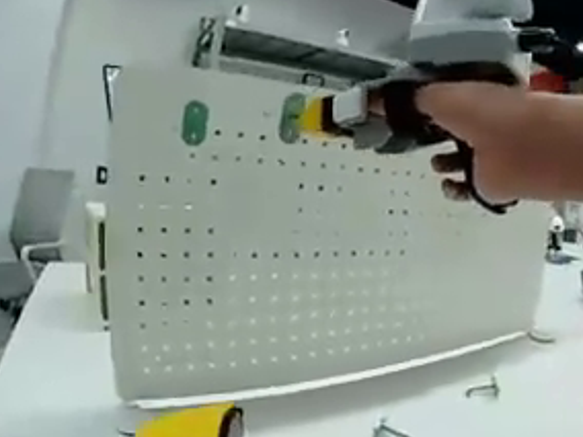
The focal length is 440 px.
Question: What's the camera depth reading for the white perforated mounting plate seen at [317, 257]? Use a full sentence.
Answer: Looking through the camera, the white perforated mounting plate seen at [317, 257] is about 0.523 m away.

Question: Distance of the spot at pixel [510, 308] from the lens? Use a full sentence.
Answer: The distance from the camera to the spot at pixel [510, 308] is 0.688 m.

Question: Are the camera and the spot at pixel [557, 255] more than 0.9 m apart? Return a boolean.
Answer: True

Question: how much further is the spot at pixel [503, 234] than the spot at pixel [547, 189] from the cam
Use a full sentence.
Answer: The depth offset of the spot at pixel [503, 234] relative to the spot at pixel [547, 189] is 0.468 m.

Question: Depth reading at the spot at pixel [516, 263]? Use a full sentence.
Answer: The spot at pixel [516, 263] has a depth from the camera of 0.678 m.

